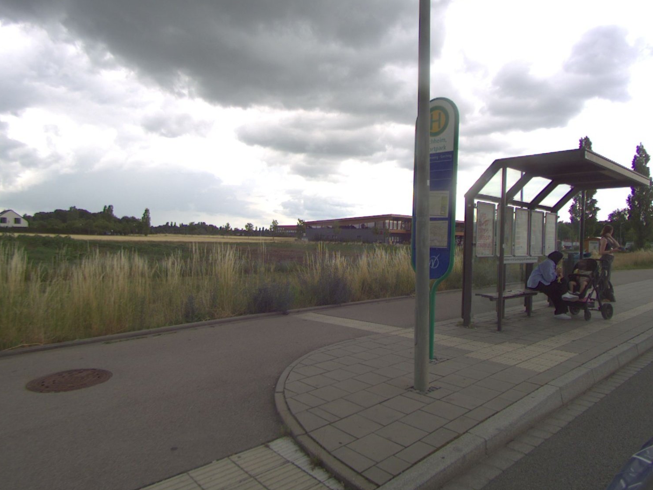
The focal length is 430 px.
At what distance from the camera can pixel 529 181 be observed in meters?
7.79

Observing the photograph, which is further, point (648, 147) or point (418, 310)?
point (648, 147)

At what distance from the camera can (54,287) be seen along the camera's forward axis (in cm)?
632

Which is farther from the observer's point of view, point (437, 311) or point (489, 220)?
point (437, 311)

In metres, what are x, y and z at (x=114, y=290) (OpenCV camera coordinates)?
(-3.35, 0.70, 6.67)

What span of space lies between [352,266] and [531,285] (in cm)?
379

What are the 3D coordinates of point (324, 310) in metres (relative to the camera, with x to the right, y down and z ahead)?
(-0.05, 1.24, 8.56)

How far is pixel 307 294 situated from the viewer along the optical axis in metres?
9.01

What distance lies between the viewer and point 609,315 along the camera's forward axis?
8164 millimetres

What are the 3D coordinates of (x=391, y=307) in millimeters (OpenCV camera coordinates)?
(1302, 1233, 8997)

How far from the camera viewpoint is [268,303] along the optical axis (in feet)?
26.6

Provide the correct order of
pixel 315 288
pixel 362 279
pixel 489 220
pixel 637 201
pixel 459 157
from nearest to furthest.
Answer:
1. pixel 459 157
2. pixel 489 220
3. pixel 315 288
4. pixel 362 279
5. pixel 637 201

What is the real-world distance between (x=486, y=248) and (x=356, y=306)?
2.97 meters

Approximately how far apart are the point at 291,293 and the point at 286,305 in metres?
0.25

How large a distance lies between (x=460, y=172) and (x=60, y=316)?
19.1 ft

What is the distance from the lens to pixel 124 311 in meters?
6.60

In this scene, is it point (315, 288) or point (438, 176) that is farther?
point (315, 288)

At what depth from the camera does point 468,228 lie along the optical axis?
23.8 feet

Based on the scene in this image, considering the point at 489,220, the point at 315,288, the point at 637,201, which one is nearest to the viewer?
the point at 489,220

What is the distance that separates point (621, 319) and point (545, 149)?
3.63 meters

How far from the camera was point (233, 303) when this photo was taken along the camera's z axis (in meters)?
8.19

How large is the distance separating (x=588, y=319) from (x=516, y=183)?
2576mm

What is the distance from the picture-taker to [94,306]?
20.9ft
